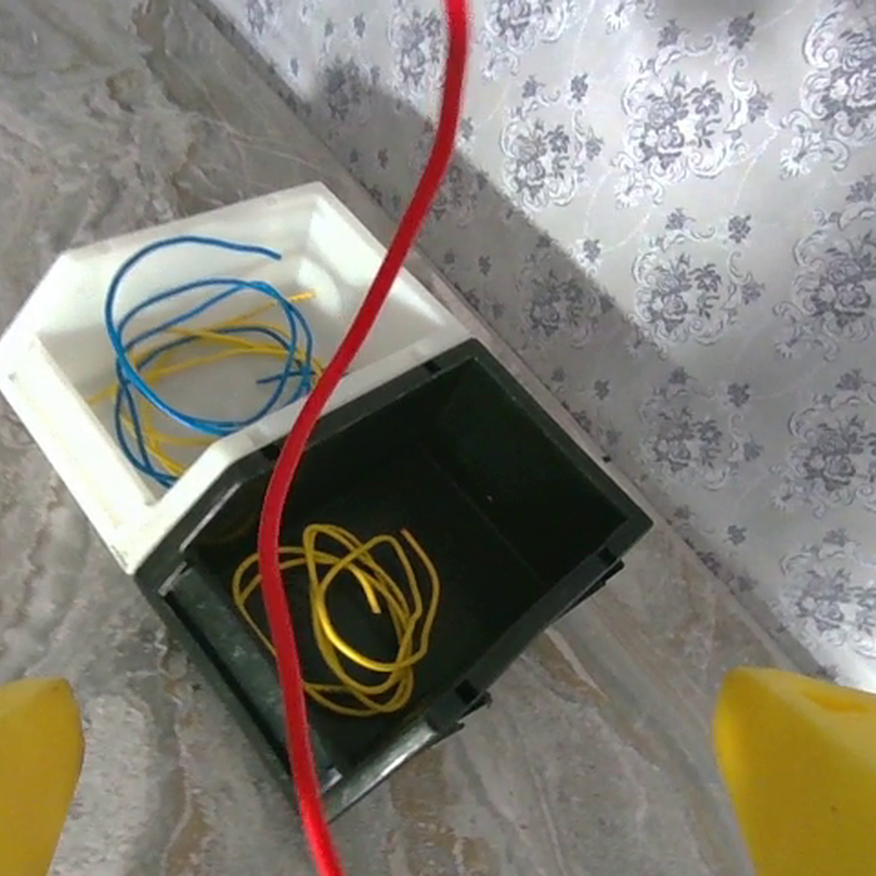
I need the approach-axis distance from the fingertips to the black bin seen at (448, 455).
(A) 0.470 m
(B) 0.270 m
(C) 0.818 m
B

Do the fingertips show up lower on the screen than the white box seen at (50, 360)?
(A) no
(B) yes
B

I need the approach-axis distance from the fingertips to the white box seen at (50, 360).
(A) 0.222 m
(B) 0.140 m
A

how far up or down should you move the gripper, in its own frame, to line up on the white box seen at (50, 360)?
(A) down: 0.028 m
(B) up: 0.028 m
A

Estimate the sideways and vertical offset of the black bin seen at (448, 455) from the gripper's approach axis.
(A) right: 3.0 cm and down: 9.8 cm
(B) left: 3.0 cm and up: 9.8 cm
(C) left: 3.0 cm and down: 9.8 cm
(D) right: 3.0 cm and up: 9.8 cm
A

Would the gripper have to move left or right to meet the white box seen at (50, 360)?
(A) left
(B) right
A

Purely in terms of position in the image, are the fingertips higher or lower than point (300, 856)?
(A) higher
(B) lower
A

